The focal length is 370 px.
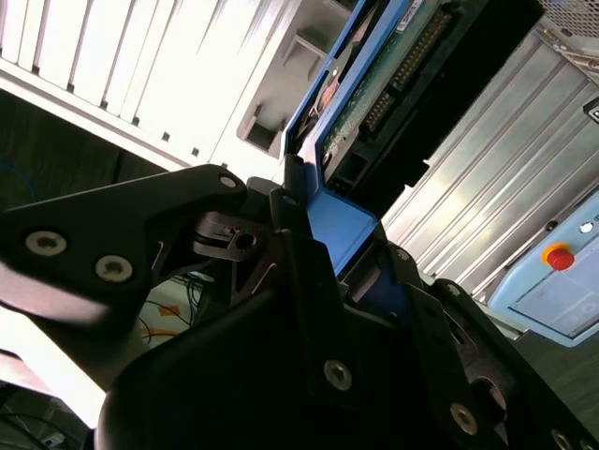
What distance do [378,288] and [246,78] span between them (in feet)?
1.209

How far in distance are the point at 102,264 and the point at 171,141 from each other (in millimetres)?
430

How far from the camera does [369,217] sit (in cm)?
13.1

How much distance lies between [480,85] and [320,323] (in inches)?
3.39

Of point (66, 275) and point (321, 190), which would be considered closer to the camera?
point (66, 275)

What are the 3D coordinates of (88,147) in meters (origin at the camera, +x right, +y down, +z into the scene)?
(-0.751, -0.268, 1.310)

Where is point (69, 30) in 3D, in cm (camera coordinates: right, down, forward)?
(-25.1, -21.0, 40.1)

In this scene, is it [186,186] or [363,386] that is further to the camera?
[186,186]

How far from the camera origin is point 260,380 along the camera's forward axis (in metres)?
0.065

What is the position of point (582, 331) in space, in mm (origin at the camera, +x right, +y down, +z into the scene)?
(454, 174, 586)

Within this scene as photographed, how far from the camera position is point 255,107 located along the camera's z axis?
0.431 metres

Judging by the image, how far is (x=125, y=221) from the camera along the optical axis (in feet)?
0.263

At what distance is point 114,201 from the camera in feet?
0.276

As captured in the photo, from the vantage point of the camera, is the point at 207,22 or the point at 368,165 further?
the point at 207,22

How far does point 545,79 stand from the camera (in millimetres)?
420

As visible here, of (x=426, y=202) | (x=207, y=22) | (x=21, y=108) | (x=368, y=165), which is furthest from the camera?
(x=21, y=108)

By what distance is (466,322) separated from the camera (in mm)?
112

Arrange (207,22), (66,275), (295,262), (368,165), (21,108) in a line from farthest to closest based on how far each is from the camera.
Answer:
(21,108) > (207,22) > (368,165) > (295,262) > (66,275)

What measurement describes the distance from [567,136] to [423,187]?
182 millimetres

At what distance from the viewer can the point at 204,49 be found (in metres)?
0.410

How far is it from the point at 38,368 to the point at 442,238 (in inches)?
20.94

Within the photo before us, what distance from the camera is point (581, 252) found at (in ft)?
1.643

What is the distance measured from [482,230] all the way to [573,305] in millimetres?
190
